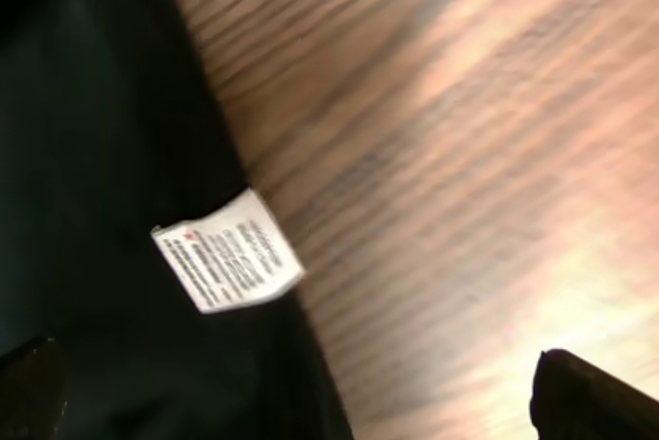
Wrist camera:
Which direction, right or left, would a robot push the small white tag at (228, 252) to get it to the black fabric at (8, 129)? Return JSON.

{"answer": "left"}

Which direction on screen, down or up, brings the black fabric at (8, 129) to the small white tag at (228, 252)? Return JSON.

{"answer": "down"}

